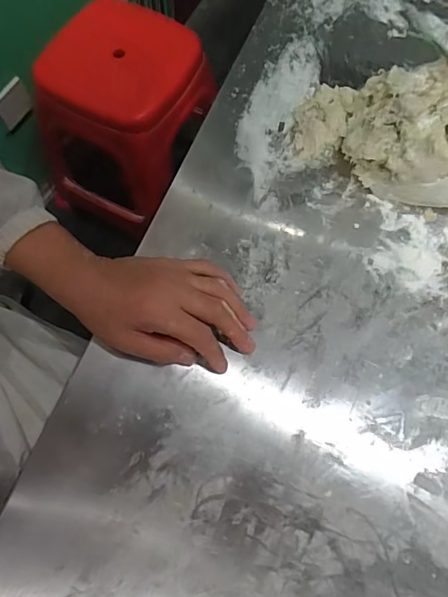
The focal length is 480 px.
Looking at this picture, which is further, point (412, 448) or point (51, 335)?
point (51, 335)

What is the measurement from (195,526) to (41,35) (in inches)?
36.48

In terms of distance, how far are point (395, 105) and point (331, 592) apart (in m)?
0.421

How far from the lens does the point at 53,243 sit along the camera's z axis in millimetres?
412

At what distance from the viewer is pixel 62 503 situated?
1.297 ft

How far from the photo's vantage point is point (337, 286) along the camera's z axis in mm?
456

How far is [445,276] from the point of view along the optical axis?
460 millimetres

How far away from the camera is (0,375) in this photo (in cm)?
46.4

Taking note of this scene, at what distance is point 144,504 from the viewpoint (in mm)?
396

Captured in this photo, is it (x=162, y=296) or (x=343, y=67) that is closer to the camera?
(x=162, y=296)

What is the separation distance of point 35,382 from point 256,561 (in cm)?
26.0

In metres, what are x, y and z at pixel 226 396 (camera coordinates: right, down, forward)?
(0.003, 0.084, 0.423)

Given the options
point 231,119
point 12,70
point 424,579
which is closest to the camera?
point 424,579

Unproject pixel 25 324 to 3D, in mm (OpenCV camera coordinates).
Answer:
(-210, 26, 512)

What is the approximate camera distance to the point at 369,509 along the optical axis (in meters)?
0.397

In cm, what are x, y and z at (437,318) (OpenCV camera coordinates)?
(20.1, 1.8, 44.7)

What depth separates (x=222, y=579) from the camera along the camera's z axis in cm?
38.3

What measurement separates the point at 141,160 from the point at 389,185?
1.952ft

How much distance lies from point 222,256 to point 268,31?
299 mm

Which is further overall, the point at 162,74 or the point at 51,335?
the point at 162,74

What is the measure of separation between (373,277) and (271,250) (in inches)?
4.02

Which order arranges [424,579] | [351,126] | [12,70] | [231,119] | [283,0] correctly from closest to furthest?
1. [424,579]
2. [351,126]
3. [231,119]
4. [283,0]
5. [12,70]

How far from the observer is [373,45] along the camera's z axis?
56.3 centimetres
